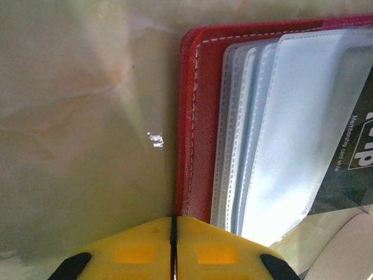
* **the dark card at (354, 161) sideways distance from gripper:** Right by 8.4 centimetres.
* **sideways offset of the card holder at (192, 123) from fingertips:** Right by 0.5 centimetres.
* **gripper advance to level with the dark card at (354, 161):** 2.7 centimetres.
